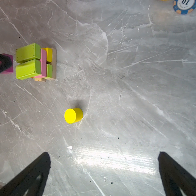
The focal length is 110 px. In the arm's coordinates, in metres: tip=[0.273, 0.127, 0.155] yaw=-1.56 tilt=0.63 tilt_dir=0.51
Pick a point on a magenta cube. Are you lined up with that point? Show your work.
Magenta cube: at (9, 68)
Spot straight below the gripper: (125, 126)
Gap right in the picture ~ -0.200 m
Gap up in the picture ~ 0.107 m
Picture right, in the arm's axes = (cos(yaw), sin(yaw)) = (cos(-1.56), sin(-1.56)) = (0.011, -1.000)
Picture up, in the arm's axes = (-sin(yaw), cos(yaw)) = (1.000, 0.011)
Move = gap right * picture right + gap up * picture up = -0.200 * (0.011, -1.000) + 0.107 * (1.000, 0.011) = (0.105, 0.201) m
New position = tip + move = (0.273, 0.127) + (0.105, 0.201) = (0.378, 0.328) m
Distance to move = sqrt(0.105**2 + 0.201**2) = 0.227 m
Lined up (within 0.02 m)? 0.227 >= 0.02, so no
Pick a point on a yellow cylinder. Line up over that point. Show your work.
Yellow cylinder: at (73, 115)
Spot straight below the gripper: (125, 126)
Gap right in the picture ~ -0.105 m
Gap up in the picture ~ 0.021 m
Picture right, in the arm's axes = (cos(yaw), sin(yaw)) = (cos(-1.56), sin(-1.56)) = (0.011, -1.000)
Picture up, in the arm's axes = (-sin(yaw), cos(yaw)) = (1.000, 0.011)
Move = gap right * picture right + gap up * picture up = -0.105 * (0.011, -1.000) + 0.021 * (1.000, 0.011) = (0.020, 0.105) m
New position = tip + move = (0.273, 0.127) + (0.020, 0.105) = (0.293, 0.232) m
Distance to move = sqrt(0.020**2 + 0.105**2) = 0.107 m
Lined up before moving (within 0.02 m)? 0.107 >= 0.02, so no
